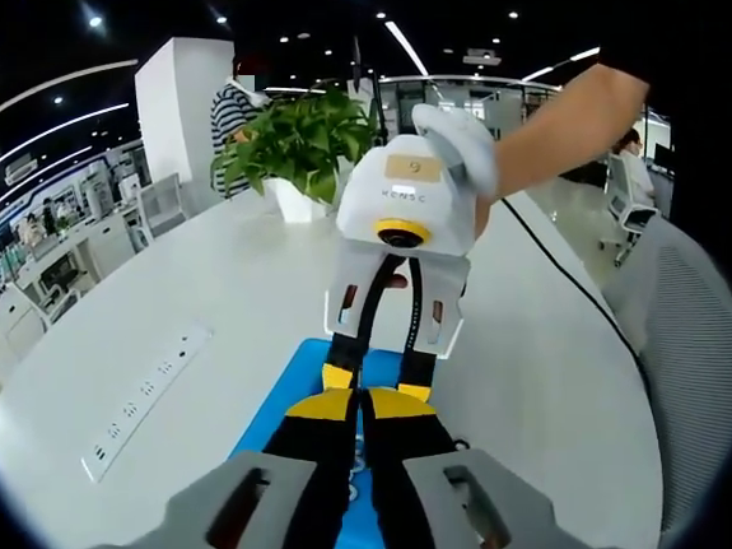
### Point (542, 201) closer than point (218, 321)? Return JSON.
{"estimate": false}

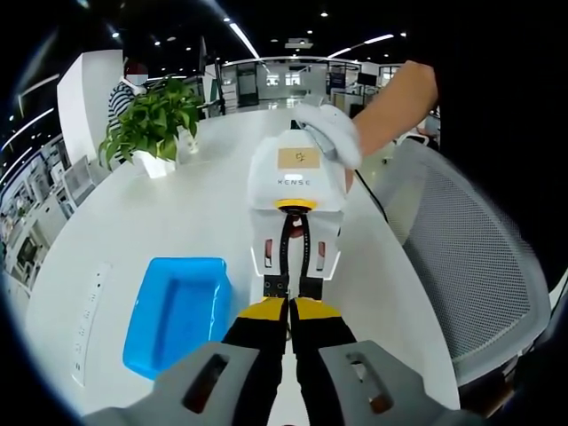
### Point (279, 192) closer than point (371, 335)? Return JSON.
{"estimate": true}

